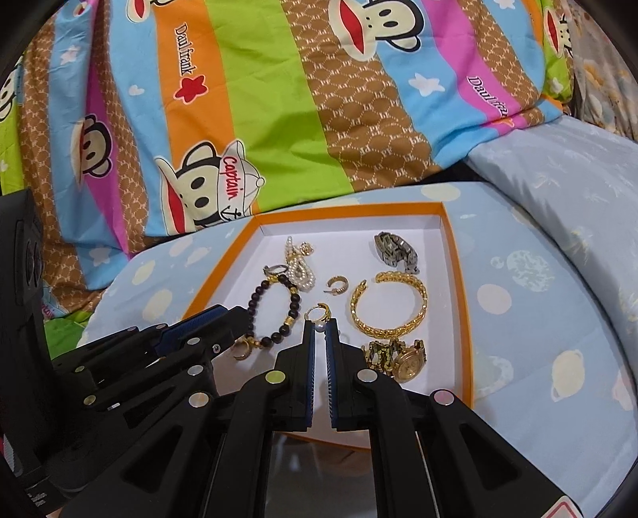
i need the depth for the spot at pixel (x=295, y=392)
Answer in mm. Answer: 74
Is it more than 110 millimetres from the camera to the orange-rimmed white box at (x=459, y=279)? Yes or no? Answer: yes
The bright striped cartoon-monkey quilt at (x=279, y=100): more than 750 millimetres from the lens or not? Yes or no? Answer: no
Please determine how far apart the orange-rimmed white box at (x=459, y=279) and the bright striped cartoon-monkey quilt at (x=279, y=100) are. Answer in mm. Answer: 384
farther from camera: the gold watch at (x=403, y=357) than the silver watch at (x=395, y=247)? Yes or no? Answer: no
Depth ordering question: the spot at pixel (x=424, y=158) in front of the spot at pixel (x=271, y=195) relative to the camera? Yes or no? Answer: yes
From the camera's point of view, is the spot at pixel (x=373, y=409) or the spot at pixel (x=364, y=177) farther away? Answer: spot at pixel (x=364, y=177)
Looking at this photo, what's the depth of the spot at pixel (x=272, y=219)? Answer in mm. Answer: 276
